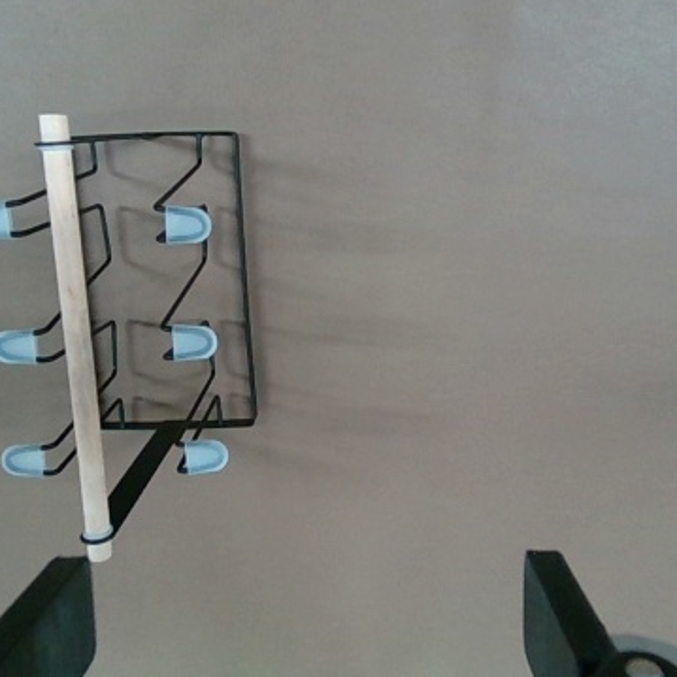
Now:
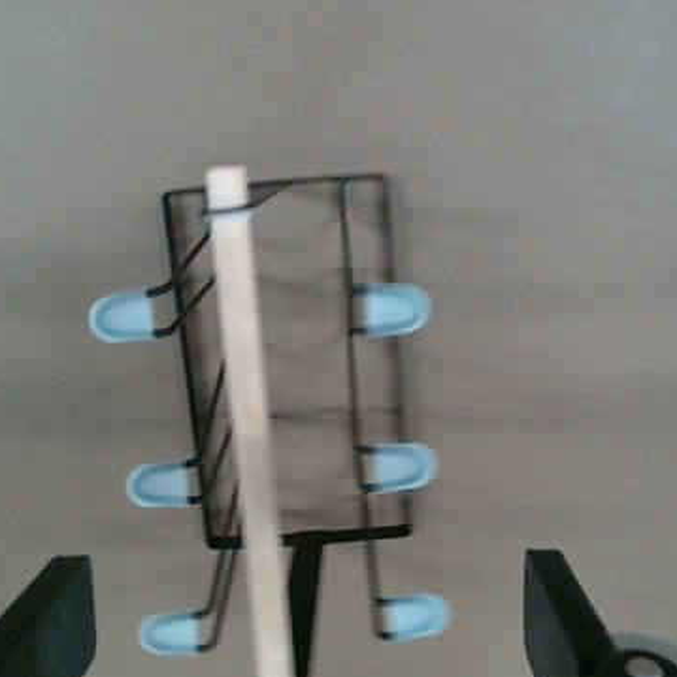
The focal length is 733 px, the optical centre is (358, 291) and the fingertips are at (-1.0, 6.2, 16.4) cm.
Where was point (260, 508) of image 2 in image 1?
[76, 361]
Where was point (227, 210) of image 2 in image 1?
[51, 143]
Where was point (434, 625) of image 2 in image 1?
[220, 464]
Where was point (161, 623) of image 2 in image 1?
[18, 451]
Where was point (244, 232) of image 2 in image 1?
[65, 161]
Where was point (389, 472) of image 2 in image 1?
[180, 346]
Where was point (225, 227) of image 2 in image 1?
[50, 155]
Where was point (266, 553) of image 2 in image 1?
[82, 394]
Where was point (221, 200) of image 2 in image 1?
[47, 136]
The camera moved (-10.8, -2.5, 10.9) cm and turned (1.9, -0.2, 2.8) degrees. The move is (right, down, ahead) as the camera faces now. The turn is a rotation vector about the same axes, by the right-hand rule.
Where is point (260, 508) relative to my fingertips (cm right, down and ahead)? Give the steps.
In image 1: (76, 361)
Lens distortion: small
With the camera's turn undone = (76, 361) rotated by (-1.9, 0.2, -2.8) degrees = (82, 399)
Shift in x = 82 - 260 = -178 px
Pixels from centre = 82 - 358 = -276 px
Depth = (focal length · move right - pixels from centre · move ahead) / shift = (733 · (-10.8) - (-276) · 10.9) / (-178) = (-7916.4 - (-3008.4)) / (-178) = -4908 / (-178) = 27.6 cm
Right of the camera = (x - centre x) · depth / focal length = (260 - 358) · 27.6 / 733 = -3.7 cm
Down from the camera = (y - centre y) · depth / focal length = (508 - 291) · 27.6 / 733 = 8.2 cm
From the fingertips = (right, down, depth) - fingertips = (-3.7, 8.2, 27.6) - (-1.0, 6.2, 16.4) = (-2.7, 2.0, 11.2) cm
Is that point where the fingertips would close? no
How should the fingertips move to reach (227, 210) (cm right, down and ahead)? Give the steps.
In image 1: (51, 143)
Lens distortion: small
With the camera's turn undone = (51, 143) rotated by (-1.9, 0.2, -2.8) degrees = (50, 183)
Shift in x = 50 - 227 = -177 px
Pixels from centre = 50 - 358 = -308 px
Depth = (focal length · move right - pixels from centre · move ahead) / shift = (733 · (-10.8) - (-308) · 10.9) / (-177) = (-7916.4 - (-3357.2)) / (-177) = -4559.2 / (-177) = 25.8 cm
Right of the camera = (x - centre x) · depth / focal length = (227 - 358) · 25.8 / 733 = -4.6 cm
Down from the camera = (y - centre y) · depth / focal length = (210 - 291) · 25.8 / 733 = -2.9 cm
From the fingertips = (right, down, depth) - fingertips = (-4.6, -2.9, 25.8) - (-1.0, 6.2, 16.4) = (-3.6, -9.1, 9.4) cm
Is that point where the fingertips would close? no
